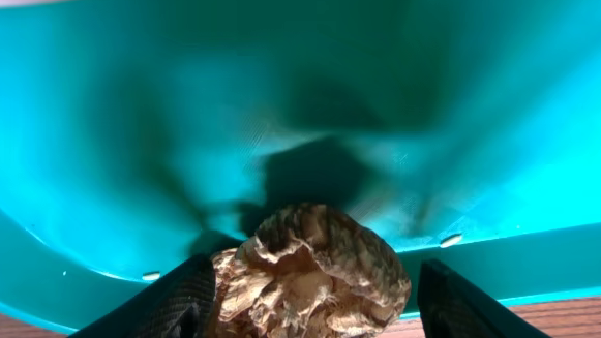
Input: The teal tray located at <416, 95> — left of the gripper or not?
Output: No
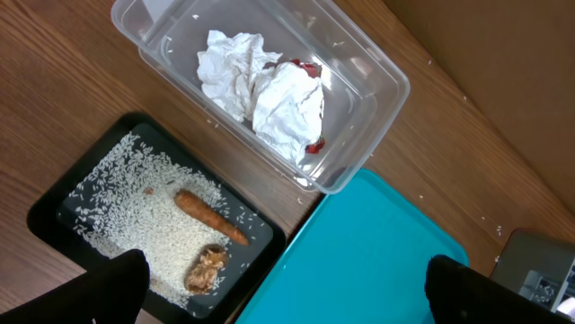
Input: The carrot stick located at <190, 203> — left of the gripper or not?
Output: Yes
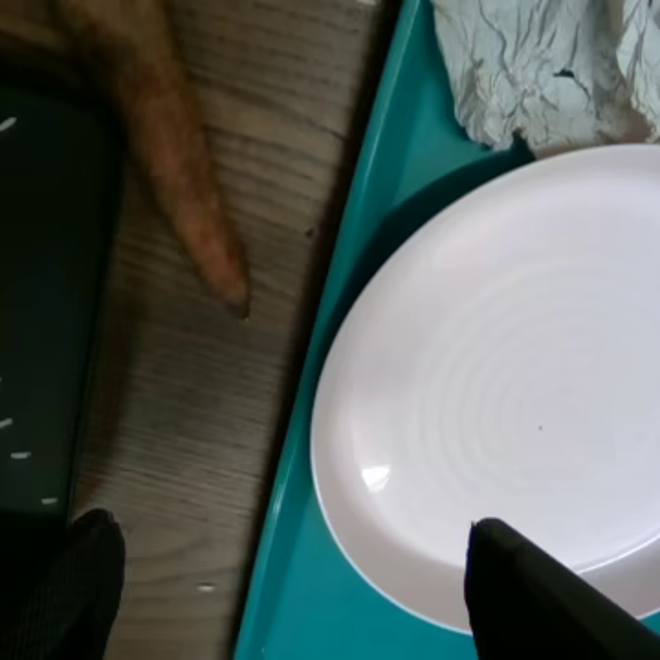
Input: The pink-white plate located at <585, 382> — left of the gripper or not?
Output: No
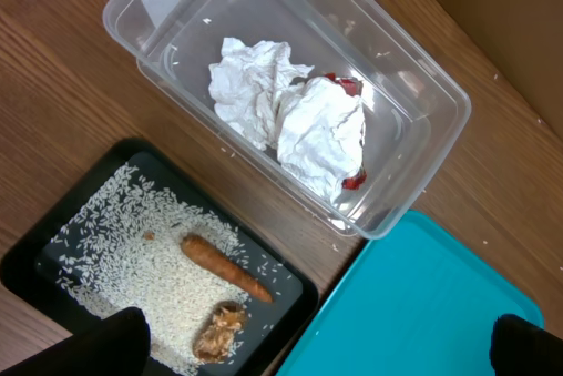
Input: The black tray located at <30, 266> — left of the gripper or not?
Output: Yes
